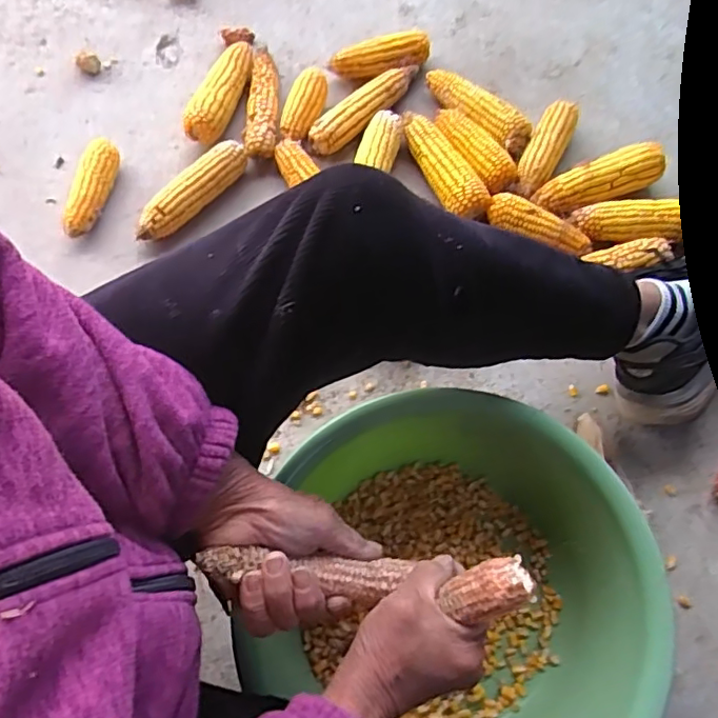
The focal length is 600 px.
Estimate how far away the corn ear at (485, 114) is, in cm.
79.6
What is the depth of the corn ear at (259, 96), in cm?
79.9
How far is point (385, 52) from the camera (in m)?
0.81
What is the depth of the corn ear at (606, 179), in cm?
74.5
